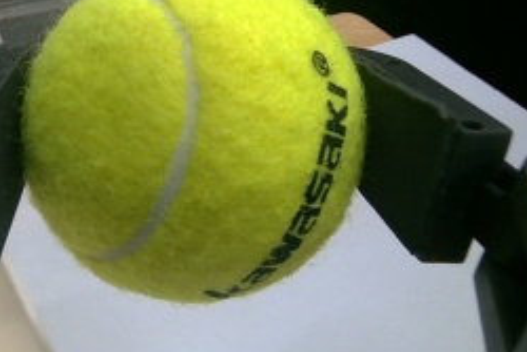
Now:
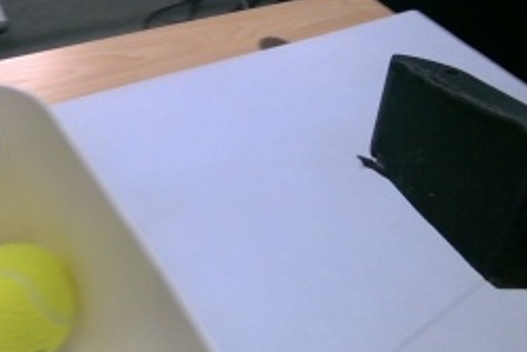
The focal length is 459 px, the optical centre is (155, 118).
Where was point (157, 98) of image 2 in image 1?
hidden
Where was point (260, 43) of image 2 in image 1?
hidden
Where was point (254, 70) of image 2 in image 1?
hidden
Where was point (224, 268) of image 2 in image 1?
[198, 338]
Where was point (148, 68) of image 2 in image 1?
hidden
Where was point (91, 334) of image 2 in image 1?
out of view
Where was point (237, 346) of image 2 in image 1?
out of view
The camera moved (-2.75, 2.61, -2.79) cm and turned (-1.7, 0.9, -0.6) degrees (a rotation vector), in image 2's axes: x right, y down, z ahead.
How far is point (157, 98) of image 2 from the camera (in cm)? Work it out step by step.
Match in image 1: hidden, so can't triangulate
Depth: about 44.1 cm
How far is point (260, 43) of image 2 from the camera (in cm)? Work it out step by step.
Match in image 1: hidden, so can't triangulate
Depth: about 57.7 cm
